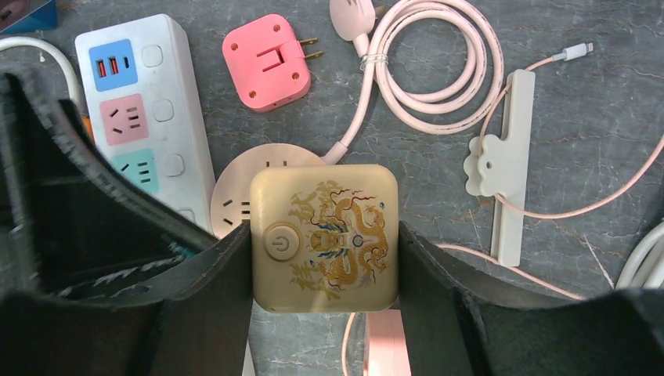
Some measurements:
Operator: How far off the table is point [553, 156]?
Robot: It's 0.0 centimetres up.
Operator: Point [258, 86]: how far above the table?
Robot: It's 1.6 centimetres up.
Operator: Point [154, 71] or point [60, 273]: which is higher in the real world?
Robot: Point [60, 273] is higher.
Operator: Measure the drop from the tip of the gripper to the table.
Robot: I'd estimate 12.3 centimetres.
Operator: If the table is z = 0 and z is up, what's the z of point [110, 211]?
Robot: Its height is 14.9 centimetres.
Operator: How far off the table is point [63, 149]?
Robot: It's 16.4 centimetres up.
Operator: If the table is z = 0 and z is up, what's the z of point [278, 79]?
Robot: It's 1.7 centimetres up.
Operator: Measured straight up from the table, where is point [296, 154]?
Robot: It's 2.9 centimetres up.
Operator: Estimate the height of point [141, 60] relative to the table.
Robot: It's 3.0 centimetres up.
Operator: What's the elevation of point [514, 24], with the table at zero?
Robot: Its height is 0.0 centimetres.
